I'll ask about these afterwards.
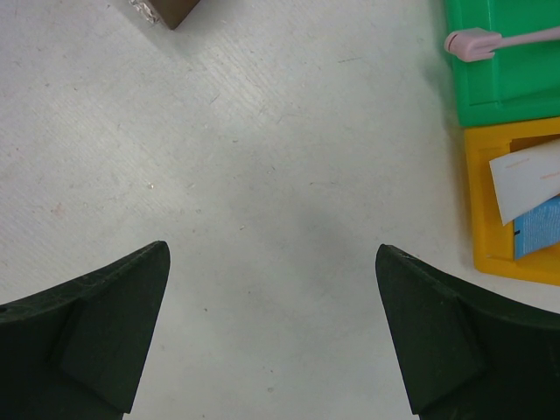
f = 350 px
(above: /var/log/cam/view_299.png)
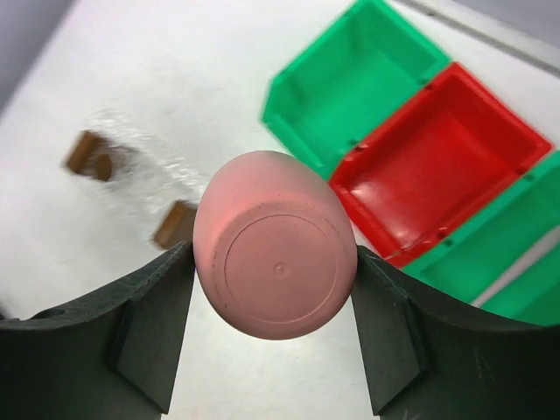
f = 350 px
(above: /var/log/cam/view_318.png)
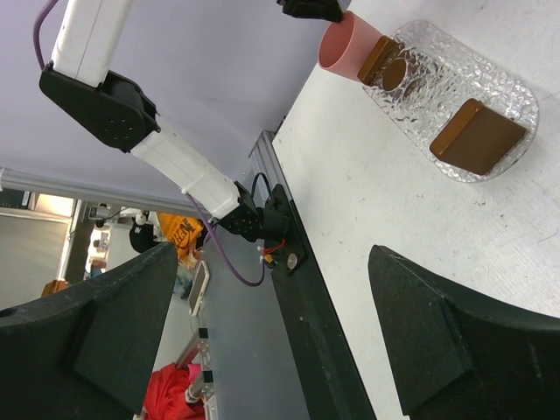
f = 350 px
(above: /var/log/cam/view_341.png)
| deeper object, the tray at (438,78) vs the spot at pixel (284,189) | spot at pixel (284,189) |
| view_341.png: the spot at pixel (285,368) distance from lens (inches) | 24.3 |
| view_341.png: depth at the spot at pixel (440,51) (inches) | 17.3 |
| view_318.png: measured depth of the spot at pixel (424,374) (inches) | 2.8 |
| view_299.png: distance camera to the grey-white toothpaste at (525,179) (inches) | 9.5 |
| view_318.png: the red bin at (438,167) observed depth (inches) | 15.4 |
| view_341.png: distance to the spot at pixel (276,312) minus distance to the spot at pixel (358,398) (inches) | 8.5 |
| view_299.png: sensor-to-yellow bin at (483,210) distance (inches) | 10.4 |
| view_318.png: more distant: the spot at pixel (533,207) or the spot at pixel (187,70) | spot at pixel (187,70) |
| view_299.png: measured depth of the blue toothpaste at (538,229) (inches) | 10.3 |
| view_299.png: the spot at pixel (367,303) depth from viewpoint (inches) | 12.3 |
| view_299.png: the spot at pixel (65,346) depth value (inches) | 3.0 |
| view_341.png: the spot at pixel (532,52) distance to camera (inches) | 13.6 |
